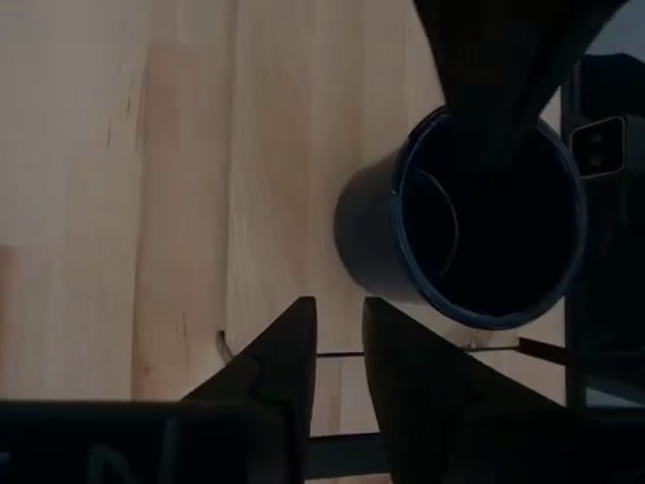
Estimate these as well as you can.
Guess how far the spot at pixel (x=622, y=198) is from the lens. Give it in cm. The camera is 34.2 centimetres from the spot at pixel (x=622, y=198).
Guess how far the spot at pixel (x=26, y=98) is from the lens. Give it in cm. The camera is 25.7 centimetres from the spot at pixel (x=26, y=98).
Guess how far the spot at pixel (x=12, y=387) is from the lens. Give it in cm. The camera is 24.3 centimetres from the spot at pixel (x=12, y=387).
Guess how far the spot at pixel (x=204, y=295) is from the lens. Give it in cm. The camera is 28.1 centimetres from the spot at pixel (x=204, y=295).
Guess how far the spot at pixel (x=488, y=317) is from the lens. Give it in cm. The camera is 19.0 centimetres from the spot at pixel (x=488, y=317).
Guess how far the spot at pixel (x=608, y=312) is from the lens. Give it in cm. The camera is 64.9 centimetres from the spot at pixel (x=608, y=312).
